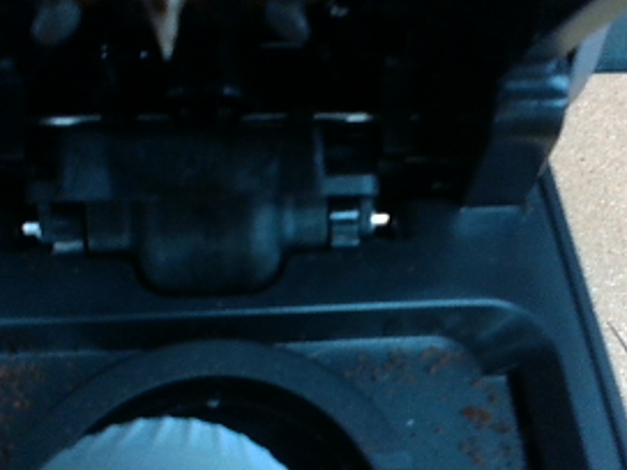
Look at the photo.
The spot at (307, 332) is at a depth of 11.2 centimetres.
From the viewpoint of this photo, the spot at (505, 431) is 10.8 centimetres away.
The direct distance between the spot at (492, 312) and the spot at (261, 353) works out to 3.7 centimetres.
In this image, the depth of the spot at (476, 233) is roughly 11.6 centimetres.
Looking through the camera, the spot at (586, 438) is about 9.9 centimetres away.
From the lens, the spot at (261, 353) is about 10.4 centimetres away.
